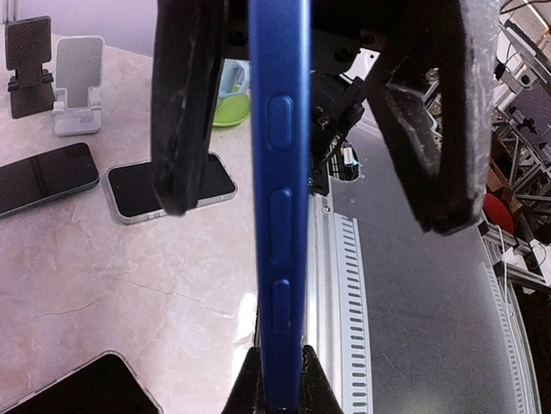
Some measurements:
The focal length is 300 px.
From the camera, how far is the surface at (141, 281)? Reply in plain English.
26.2 cm, roughly.
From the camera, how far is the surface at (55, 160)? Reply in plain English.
28.5 cm, roughly.
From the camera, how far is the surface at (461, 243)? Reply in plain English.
52.9 cm, roughly.
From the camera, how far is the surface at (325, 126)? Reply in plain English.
43.3 cm, roughly.
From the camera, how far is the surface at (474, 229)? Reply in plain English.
58.9 cm, roughly.
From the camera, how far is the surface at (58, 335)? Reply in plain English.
19.6 cm, roughly.
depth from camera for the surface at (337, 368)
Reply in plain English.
About 28.0 cm.
